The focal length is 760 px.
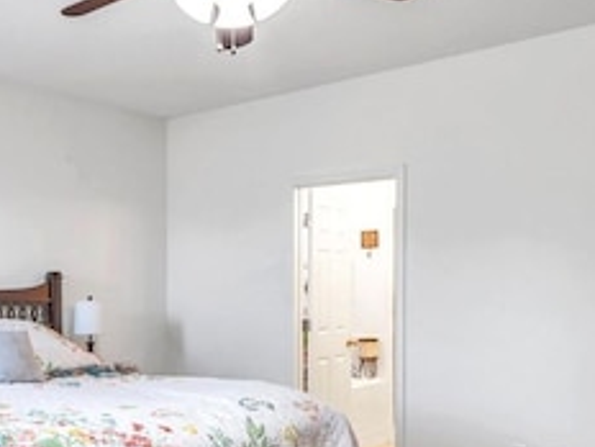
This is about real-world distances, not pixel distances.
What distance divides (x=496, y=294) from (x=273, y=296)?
59.6 inches

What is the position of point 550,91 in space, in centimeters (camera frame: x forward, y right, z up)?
(460, 128, 69)

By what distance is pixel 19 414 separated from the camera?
263 cm

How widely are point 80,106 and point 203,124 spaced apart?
1.00 metres

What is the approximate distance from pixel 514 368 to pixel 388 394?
7.20ft

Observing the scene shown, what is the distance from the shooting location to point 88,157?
5.40 meters

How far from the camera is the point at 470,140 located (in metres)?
4.82

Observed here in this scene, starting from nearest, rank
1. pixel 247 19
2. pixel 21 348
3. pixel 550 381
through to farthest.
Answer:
pixel 247 19 < pixel 21 348 < pixel 550 381

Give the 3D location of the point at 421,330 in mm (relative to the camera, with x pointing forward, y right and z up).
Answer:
(4897, 705, -657)

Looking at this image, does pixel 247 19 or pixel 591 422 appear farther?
pixel 591 422

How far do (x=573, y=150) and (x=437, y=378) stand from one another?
1.46 m

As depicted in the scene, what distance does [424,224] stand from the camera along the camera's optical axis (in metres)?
4.93

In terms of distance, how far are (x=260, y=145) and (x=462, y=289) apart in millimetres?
1747

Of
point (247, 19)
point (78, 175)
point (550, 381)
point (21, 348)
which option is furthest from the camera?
point (78, 175)

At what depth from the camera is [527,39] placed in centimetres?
467

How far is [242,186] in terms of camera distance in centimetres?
570

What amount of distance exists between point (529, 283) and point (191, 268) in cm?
244

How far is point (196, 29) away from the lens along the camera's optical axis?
4067mm

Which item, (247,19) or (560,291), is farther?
(560,291)

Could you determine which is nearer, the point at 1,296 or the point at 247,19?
the point at 247,19

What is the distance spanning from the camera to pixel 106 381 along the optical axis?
3815 millimetres

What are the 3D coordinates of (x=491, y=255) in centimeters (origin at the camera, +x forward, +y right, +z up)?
(473, 104, -20)

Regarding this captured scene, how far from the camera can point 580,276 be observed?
4463 millimetres
